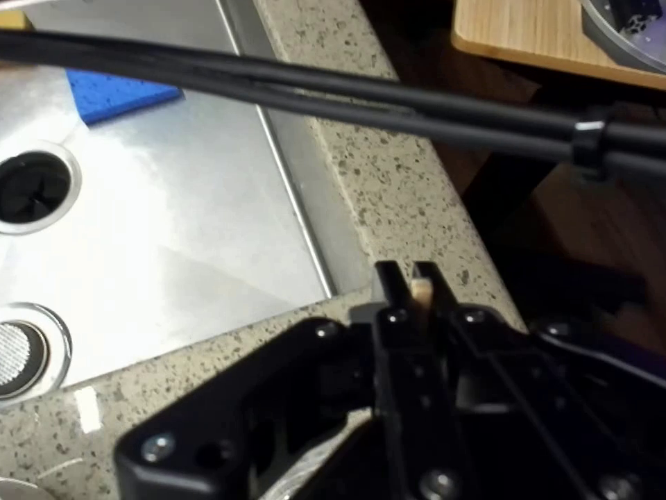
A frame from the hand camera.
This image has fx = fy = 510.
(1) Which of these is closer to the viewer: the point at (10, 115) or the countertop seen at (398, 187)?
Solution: The countertop seen at (398, 187).
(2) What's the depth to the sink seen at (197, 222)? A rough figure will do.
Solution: 537 mm.
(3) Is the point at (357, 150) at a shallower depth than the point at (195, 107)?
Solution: Yes.
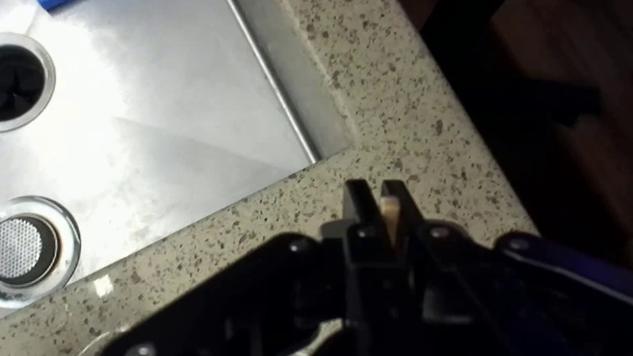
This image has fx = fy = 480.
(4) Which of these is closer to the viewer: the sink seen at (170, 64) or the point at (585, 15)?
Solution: The sink seen at (170, 64).
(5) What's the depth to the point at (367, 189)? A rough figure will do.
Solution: 160 mm.
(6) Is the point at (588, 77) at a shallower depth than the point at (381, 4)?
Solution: No.
